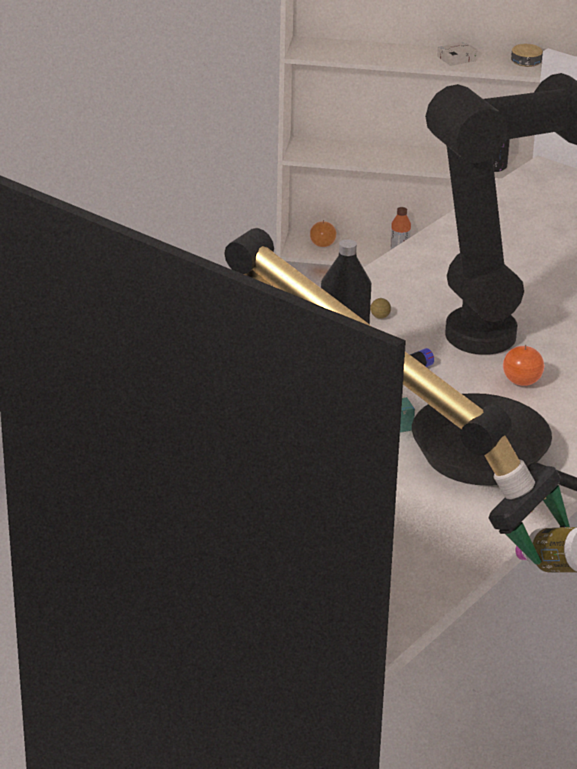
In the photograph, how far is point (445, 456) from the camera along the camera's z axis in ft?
10.89

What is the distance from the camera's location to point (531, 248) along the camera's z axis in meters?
3.96

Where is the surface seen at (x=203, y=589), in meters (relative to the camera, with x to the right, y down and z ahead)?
(-0.131, 0.317, 2.991)

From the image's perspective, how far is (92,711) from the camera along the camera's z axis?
131.23 inches

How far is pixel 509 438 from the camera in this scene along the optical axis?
3367 mm

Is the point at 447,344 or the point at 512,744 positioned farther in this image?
the point at 512,744

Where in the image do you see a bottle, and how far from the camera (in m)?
(554,550), 2.920 m

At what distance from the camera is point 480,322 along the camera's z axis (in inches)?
141.54

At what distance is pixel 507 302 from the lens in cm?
356.6

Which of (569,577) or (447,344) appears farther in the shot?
(569,577)

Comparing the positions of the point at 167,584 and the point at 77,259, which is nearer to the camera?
the point at 77,259

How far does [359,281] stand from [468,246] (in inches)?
11.26

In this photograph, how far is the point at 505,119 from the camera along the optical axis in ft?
10.98

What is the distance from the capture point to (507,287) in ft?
11.64

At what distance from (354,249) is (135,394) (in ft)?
1.94

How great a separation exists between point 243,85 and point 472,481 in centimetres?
364.2

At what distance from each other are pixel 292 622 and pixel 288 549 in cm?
13.2

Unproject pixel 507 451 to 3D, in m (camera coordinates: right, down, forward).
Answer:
(0.328, 0.101, 2.901)
